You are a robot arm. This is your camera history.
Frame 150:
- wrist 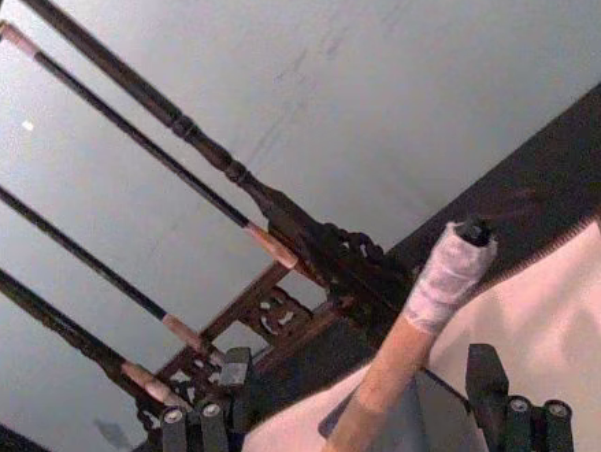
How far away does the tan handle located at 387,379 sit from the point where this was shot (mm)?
168 mm.

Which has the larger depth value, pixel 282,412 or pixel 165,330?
Pixel 165,330.

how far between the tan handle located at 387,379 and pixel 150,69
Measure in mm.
411 mm.

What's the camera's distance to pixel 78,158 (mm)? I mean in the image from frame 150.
589 mm.

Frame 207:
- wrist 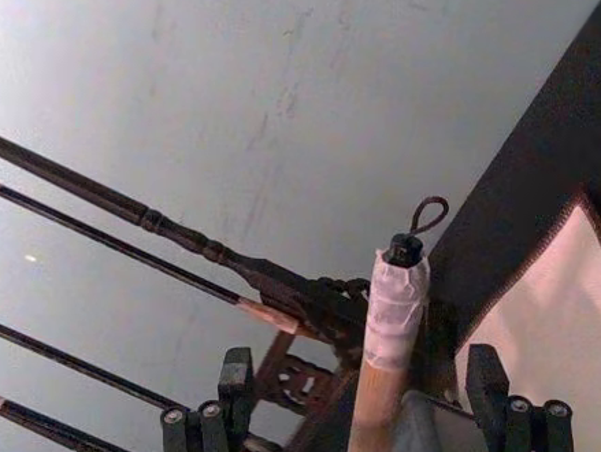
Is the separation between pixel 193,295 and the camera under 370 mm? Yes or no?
No.

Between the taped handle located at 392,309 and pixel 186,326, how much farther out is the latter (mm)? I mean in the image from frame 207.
475 mm.

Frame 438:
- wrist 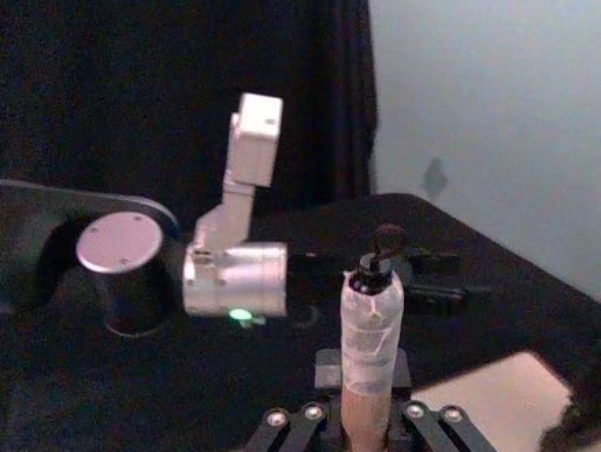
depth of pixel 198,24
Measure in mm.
856 mm.

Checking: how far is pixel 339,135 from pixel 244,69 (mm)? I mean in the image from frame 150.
100 mm.

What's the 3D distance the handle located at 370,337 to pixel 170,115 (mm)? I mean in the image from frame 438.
818 mm.

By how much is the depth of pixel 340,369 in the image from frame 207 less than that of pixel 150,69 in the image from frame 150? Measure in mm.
138 mm.

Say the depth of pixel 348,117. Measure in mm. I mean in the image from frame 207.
434 mm.

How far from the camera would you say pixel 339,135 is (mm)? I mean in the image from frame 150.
475 mm.

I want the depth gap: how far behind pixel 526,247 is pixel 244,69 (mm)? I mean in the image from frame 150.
144 mm.

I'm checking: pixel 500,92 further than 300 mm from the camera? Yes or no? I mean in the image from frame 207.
Yes.

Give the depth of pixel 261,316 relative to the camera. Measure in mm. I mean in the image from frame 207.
326 mm.

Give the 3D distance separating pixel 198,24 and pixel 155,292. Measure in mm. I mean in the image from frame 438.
587 mm.

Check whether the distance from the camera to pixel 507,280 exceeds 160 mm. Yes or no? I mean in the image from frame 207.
Yes.

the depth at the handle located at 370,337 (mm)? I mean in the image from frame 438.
121 mm.

